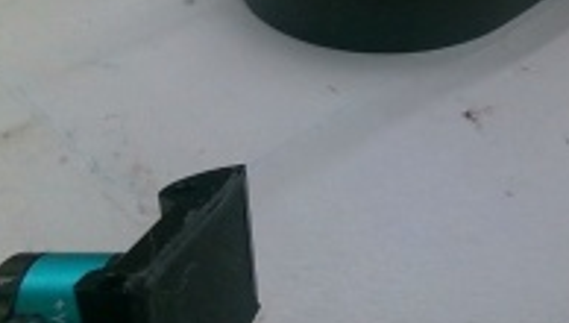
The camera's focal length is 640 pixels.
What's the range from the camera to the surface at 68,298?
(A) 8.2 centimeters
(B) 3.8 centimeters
A
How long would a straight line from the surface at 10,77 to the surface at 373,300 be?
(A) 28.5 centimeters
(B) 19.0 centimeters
B
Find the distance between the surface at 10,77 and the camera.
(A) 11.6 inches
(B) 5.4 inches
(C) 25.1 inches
A
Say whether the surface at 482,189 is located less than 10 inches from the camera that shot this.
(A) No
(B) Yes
B
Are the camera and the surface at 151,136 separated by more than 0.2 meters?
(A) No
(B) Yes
B
